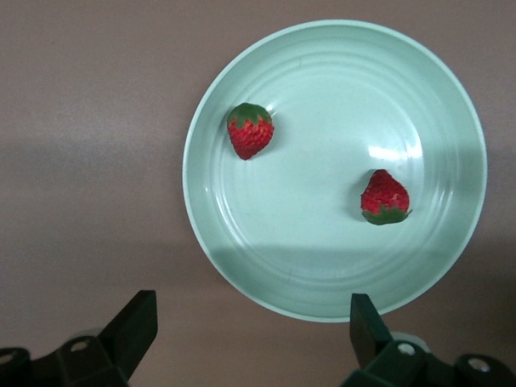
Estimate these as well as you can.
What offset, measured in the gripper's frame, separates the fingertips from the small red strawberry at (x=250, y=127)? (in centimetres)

left by 0.5 cm, up by 9.5 cm, forward by 5.0 cm

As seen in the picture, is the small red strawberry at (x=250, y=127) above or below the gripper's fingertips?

above

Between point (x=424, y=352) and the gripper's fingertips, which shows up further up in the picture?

the gripper's fingertips

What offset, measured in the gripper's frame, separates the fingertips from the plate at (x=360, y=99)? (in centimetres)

right by 6.9 cm, up by 11.6 cm, forward by 7.5 cm

